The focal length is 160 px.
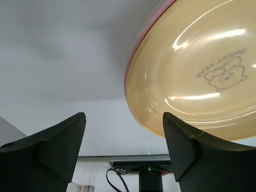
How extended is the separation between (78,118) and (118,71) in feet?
0.25

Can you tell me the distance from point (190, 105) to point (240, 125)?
0.235 feet

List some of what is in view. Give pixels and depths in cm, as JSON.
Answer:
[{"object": "plate", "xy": [200, 72], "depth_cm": 15.2}]

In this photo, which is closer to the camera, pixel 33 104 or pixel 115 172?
pixel 33 104

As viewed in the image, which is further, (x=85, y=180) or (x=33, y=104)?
(x=85, y=180)

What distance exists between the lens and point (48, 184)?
0.08 metres

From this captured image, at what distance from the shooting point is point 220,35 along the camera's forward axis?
4.88 inches

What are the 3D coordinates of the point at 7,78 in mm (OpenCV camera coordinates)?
(-154, -25, 196)

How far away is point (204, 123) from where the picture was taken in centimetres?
20.7

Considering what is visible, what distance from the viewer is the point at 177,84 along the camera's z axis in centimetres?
16.5

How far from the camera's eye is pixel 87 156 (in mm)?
402

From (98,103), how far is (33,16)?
12.8 cm

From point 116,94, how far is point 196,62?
4.24 inches

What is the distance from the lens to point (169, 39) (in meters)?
0.12

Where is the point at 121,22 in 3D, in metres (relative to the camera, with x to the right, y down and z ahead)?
(-0.006, -0.067, 0.137)

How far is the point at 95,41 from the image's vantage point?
0.15 meters

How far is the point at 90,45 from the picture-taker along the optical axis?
15.6 cm

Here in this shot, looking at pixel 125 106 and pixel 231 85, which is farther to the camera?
pixel 125 106
